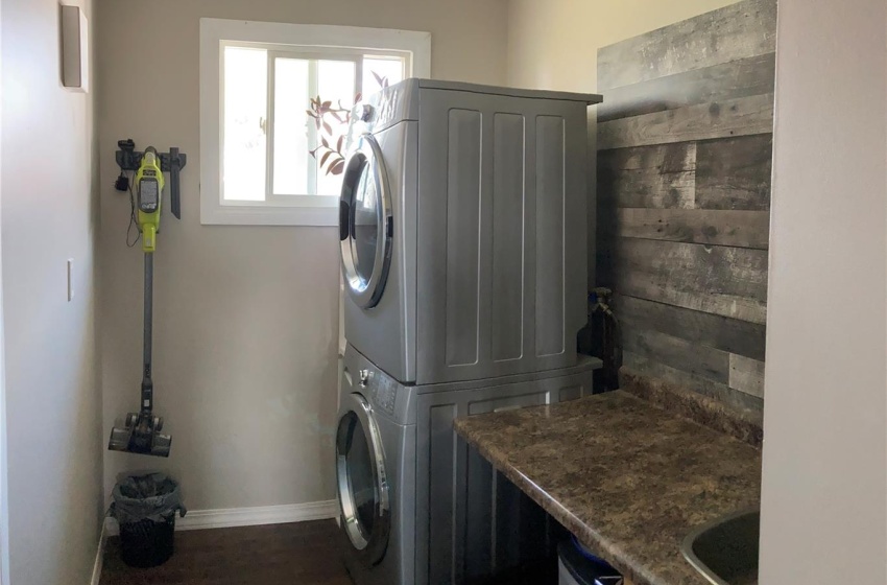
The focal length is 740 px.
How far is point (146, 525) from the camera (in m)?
2.72
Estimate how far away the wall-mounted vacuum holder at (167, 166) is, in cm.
285.0
